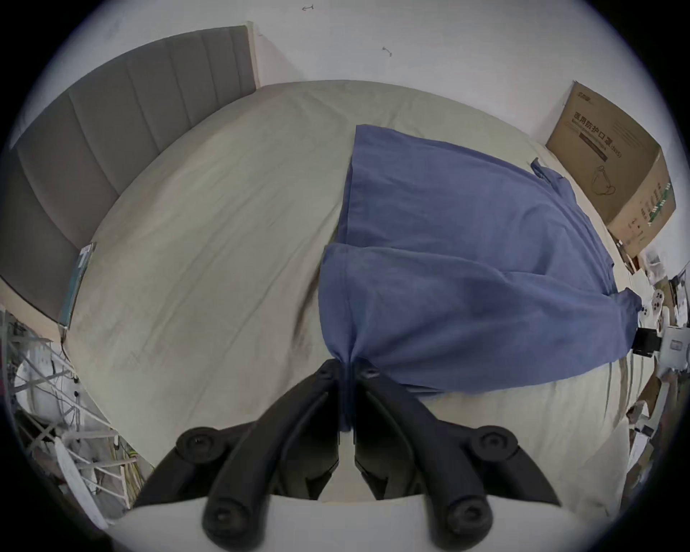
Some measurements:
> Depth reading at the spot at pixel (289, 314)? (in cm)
~14.5 centimetres
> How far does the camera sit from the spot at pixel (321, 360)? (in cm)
~13.1 centimetres
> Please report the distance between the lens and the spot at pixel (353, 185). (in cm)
~21.1 centimetres
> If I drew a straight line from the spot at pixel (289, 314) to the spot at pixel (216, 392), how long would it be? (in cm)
~8.3 centimetres
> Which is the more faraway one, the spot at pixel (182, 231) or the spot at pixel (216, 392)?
the spot at pixel (182, 231)
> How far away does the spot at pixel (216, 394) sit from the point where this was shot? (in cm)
~11.3 centimetres
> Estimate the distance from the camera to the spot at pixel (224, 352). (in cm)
~12.9 centimetres
